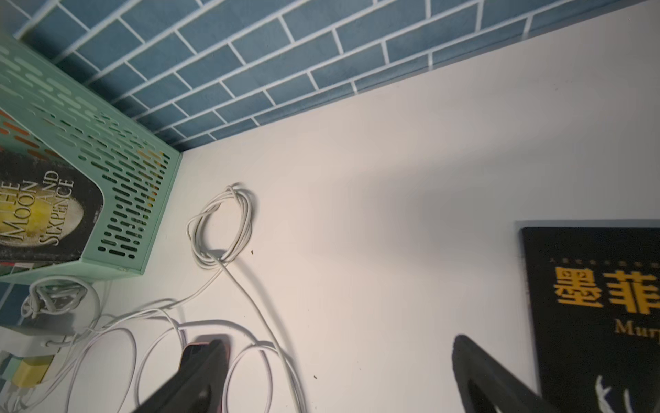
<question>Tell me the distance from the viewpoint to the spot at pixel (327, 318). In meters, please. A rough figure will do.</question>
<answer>It's about 0.27 meters away.</answer>
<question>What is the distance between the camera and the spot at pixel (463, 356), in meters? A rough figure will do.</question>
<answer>Roughly 0.09 meters from the viewpoint.</answer>
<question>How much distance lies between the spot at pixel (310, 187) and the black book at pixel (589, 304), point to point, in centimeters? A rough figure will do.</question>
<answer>My estimate is 31 centimeters.</answer>
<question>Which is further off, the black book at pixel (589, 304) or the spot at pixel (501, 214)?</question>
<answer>The spot at pixel (501, 214) is further.</answer>
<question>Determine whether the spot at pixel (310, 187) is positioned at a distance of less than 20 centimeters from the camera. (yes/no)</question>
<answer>No.</answer>
